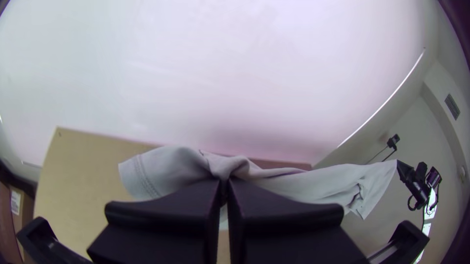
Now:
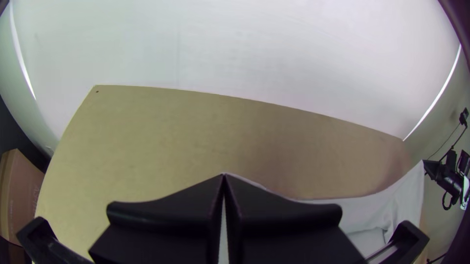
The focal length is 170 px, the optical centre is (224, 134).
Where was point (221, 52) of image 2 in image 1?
[147, 119]
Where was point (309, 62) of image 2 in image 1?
[211, 124]
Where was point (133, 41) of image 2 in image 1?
[88, 104]
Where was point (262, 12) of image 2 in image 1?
[177, 96]
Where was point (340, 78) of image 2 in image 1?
[237, 132]
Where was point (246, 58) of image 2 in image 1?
[164, 123]
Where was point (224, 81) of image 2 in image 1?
[150, 135]
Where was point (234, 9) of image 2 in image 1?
[158, 93]
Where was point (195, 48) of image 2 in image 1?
[130, 115]
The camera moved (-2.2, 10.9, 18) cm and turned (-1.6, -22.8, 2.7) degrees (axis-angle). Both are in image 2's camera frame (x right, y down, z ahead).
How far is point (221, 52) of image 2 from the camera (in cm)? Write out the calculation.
Same point in image 1: (147, 119)
Lens distortion: too large to triangulate
Depth: about 29.9 cm
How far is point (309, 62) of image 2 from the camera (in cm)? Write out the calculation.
Same point in image 1: (211, 124)
Lens distortion: too large to triangulate
Depth: about 30.6 cm
